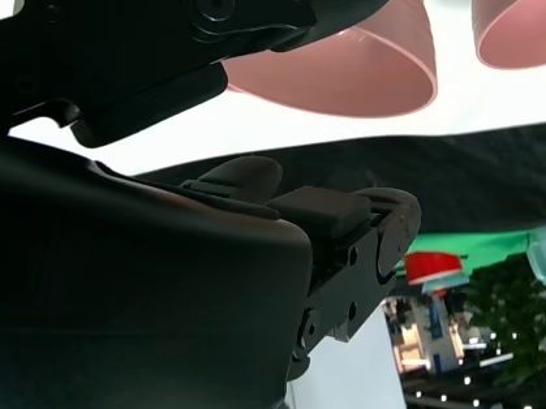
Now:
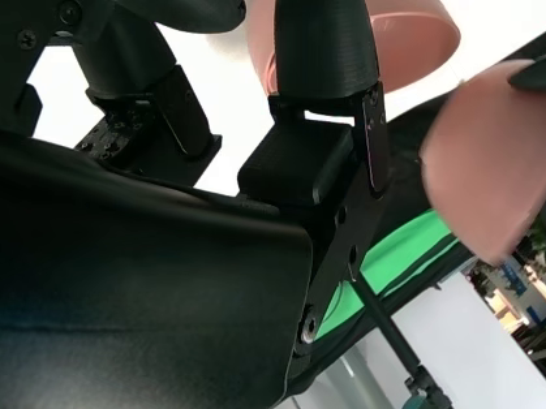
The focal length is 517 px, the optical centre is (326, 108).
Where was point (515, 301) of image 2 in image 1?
[426, 343]
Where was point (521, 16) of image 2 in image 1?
[544, 93]
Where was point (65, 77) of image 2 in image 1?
out of view
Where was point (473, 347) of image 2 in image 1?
[361, 374]
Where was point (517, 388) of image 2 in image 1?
out of view
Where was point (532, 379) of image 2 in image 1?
out of view
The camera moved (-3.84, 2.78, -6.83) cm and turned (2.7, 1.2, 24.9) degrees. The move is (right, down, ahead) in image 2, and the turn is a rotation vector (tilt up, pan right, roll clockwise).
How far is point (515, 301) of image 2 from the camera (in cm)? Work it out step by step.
Same point in image 1: (426, 343)
Lens distortion: small
With the camera's turn undone = (426, 343) rotated by (-2.7, -1.2, -24.9) degrees = (513, 308)
Parallax in y = 308 − 301 = 7 px, too small to triangulate
Depth ≈ 472.8 cm
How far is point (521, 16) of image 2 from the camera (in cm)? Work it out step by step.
Same point in image 1: (544, 93)
Lens distortion: small
With the camera's turn undone = (544, 93) rotated by (-2.7, -1.2, -24.9) degrees = (510, 30)
Parallax in y = 30 − 16 = 14 px
Pixels from centre = 30 − 108 = -78 px
Depth = (focal length × move down − pixels from centre × move ahead) / parallax = (517 × 2.78 − (-78) × (-6.83)) / 14 = (1437.26 − 532.74) / 14 = 904.52 / 14 = 64.6 cm
